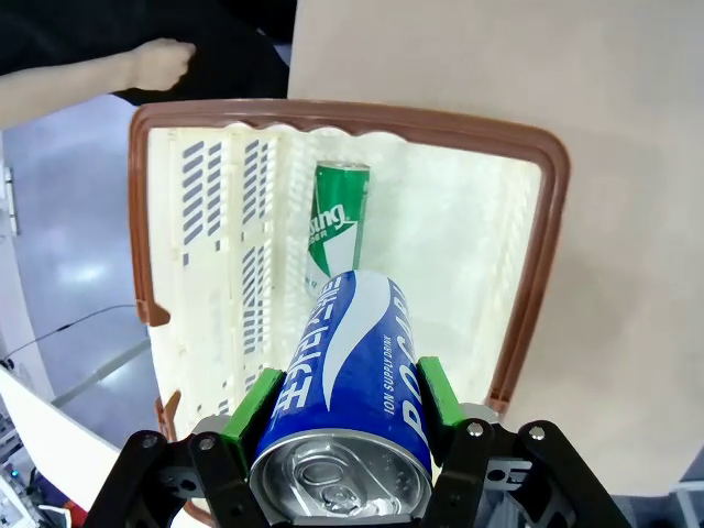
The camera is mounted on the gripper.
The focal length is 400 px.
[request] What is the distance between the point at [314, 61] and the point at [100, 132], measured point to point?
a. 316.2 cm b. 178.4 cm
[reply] b.
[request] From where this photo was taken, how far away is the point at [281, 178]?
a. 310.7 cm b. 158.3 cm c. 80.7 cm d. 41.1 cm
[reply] d.
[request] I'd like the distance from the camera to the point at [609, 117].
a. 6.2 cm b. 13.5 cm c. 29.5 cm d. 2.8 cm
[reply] c.
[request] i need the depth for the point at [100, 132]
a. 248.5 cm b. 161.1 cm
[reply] b.
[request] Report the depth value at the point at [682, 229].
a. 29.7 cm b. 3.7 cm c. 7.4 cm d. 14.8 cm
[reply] a.
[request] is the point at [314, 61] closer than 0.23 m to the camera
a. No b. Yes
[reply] a.
